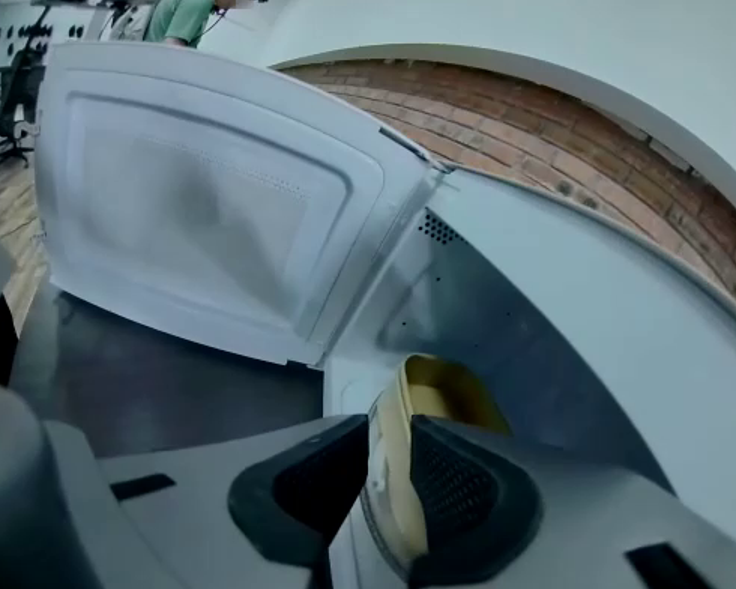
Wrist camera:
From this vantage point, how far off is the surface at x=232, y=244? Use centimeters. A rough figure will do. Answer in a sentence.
The z-distance from the camera to the surface at x=232, y=244 is 17 centimeters.
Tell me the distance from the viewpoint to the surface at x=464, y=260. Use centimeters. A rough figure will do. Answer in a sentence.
From the lens, the surface at x=464, y=260 is about 19 centimeters away.
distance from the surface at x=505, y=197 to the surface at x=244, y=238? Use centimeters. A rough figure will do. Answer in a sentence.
The surface at x=505, y=197 and the surface at x=244, y=238 sit about 18 centimeters from each other.
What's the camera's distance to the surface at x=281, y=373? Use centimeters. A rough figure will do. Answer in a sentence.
The surface at x=281, y=373 has a depth from the camera of 24 centimeters.
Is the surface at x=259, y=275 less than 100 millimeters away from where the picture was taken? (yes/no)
No
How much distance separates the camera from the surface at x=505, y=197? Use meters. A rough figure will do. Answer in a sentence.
The surface at x=505, y=197 has a depth from the camera of 0.08 meters.
